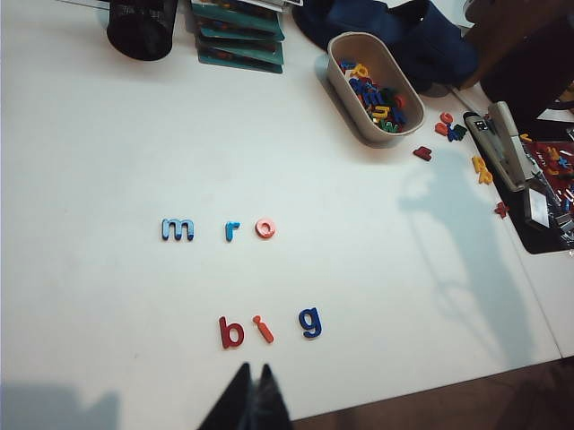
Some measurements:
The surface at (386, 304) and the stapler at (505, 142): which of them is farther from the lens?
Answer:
the stapler at (505, 142)
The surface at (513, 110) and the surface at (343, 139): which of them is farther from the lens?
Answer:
the surface at (513, 110)
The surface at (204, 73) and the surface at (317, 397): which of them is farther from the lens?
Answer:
the surface at (204, 73)
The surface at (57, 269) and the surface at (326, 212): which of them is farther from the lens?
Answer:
the surface at (326, 212)
